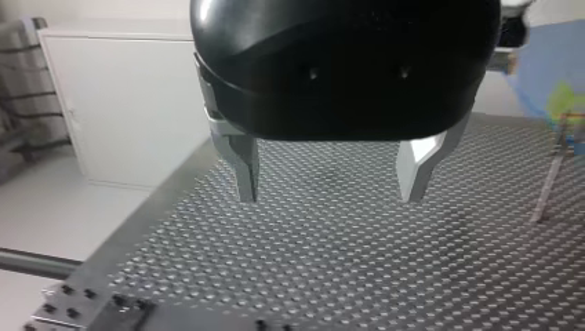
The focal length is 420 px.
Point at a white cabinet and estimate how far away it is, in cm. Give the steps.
Pixel: (130, 104)
Edge pixels: (111, 20), (143, 186)
Apparent size = sqrt((143 - 111)^2 + (186 - 20)^2) = 169 px
Physical size ≈ 73.8 cm
Depth = focal length * physical size / apparent size = 420 * 73.8 / 169 = 183.4 cm
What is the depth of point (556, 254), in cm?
55.2
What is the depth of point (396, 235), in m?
0.589
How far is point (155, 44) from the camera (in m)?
1.585
